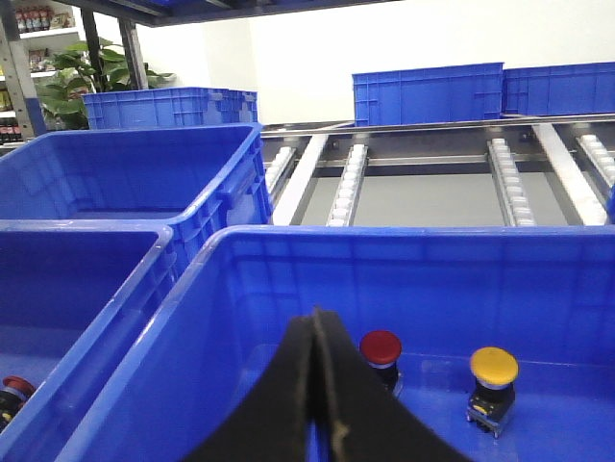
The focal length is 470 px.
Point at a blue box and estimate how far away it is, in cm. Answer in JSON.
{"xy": [454, 93], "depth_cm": 141.7}
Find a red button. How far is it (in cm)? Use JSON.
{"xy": [381, 346], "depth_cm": 44.5}
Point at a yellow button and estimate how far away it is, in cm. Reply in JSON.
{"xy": [494, 366], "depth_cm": 41.0}
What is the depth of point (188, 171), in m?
0.85
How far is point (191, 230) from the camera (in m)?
0.55
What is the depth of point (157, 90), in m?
1.56
